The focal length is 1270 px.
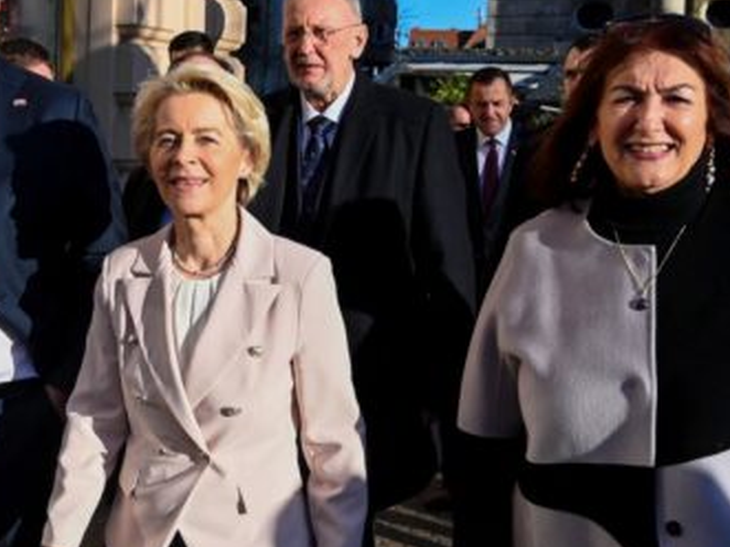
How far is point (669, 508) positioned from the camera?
2302 millimetres

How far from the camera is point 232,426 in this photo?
2.67 m

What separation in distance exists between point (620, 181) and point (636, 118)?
0.43 ft

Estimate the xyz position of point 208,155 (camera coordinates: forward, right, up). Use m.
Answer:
(2.78, -0.34, 0.26)

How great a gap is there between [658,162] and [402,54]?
69.5 ft

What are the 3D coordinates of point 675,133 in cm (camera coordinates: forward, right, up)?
(244, 58, 26)

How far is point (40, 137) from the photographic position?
323cm

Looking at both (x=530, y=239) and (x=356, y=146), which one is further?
(x=356, y=146)

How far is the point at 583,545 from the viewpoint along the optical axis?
7.82 feet

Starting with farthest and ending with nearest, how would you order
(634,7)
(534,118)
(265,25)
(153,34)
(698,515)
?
(265,25) → (634,7) → (534,118) → (153,34) → (698,515)

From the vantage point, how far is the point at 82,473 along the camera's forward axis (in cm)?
283

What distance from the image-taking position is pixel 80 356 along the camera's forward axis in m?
3.19

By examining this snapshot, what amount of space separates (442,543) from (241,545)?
3.44 m

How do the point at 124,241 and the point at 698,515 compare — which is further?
the point at 124,241

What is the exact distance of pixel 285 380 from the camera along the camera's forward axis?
9.01 ft

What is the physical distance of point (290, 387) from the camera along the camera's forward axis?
109 inches

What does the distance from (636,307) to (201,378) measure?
35.9 inches

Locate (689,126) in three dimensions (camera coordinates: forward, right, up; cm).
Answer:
(245, 61, 28)

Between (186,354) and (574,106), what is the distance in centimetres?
97

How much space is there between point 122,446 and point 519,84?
65.6ft

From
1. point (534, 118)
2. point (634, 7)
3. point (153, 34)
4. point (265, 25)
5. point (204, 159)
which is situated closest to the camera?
point (204, 159)

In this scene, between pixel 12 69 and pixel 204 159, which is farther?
pixel 12 69

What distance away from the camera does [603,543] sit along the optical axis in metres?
2.36
